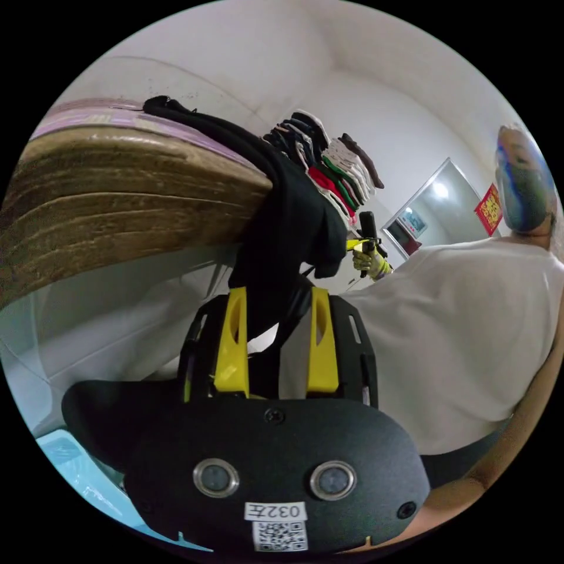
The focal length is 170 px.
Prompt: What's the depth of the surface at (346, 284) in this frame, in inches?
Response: 64.9 in

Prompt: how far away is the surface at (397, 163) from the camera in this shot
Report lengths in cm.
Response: 118.5 cm

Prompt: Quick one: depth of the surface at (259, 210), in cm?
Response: 15.1 cm

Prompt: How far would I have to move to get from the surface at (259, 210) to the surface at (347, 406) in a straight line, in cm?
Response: 16.4 cm

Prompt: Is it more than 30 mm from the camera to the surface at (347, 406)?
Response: yes

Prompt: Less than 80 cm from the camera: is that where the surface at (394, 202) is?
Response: no

